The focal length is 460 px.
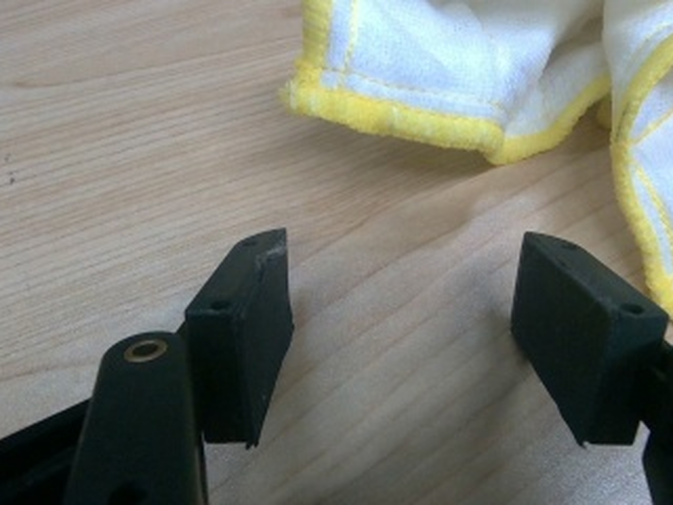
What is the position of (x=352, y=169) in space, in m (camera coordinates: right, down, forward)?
(0.005, -0.024, 0.130)

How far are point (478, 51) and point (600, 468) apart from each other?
9.6 cm

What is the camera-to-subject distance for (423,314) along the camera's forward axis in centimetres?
10.8

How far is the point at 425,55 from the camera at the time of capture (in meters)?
0.103

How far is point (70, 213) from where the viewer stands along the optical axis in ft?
0.413

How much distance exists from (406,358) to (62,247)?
3.62 inches

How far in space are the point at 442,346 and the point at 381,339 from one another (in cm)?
1.4

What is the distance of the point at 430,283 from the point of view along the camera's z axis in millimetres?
112

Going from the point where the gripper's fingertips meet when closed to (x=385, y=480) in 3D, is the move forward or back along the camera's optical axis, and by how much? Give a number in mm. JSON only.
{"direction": "back", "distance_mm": 22}

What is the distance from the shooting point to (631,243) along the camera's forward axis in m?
0.114

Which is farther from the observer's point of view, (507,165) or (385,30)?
(507,165)

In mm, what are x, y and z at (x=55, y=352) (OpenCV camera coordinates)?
(-64, 23, 107)

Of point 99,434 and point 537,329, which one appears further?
point 537,329

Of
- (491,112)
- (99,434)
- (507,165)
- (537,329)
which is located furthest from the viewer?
(507,165)

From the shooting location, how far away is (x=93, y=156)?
135 mm

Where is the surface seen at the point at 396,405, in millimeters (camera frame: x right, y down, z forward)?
(13, 33, 98)

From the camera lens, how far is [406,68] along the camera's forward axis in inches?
4.01

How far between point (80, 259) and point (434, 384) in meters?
0.092

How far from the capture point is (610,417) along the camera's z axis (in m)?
0.068

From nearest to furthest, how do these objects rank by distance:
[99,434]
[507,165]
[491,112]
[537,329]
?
[99,434], [537,329], [491,112], [507,165]

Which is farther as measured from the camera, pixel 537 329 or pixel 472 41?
pixel 472 41

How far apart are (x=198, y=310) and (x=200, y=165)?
75 millimetres

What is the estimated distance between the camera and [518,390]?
0.321 ft

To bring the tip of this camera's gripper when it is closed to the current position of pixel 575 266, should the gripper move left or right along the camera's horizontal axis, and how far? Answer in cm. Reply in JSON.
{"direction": "right", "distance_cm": 2.5}

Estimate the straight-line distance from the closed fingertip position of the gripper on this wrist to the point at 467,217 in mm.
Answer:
27

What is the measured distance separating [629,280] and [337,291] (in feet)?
0.238

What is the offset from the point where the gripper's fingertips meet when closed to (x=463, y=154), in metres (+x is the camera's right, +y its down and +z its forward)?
(0.021, -0.036, 0.018)
